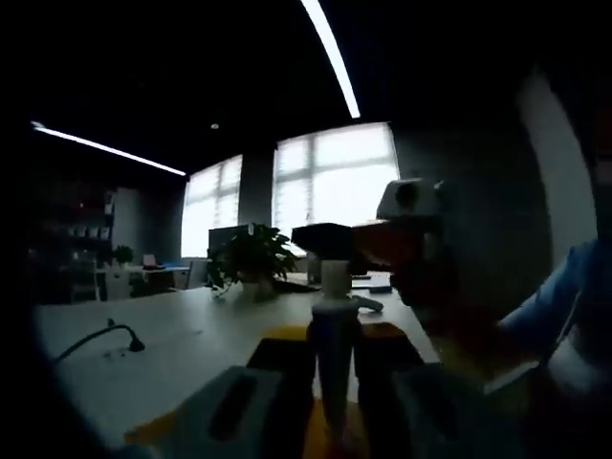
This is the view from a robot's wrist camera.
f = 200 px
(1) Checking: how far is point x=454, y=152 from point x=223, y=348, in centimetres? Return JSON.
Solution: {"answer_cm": 283.4}
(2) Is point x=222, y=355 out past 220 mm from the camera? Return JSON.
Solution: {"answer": true}
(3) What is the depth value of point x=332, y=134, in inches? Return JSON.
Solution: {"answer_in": 104.2}
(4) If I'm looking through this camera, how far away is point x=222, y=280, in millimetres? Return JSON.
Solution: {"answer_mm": 906}
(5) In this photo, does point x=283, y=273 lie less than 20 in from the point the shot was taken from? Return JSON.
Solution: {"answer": false}
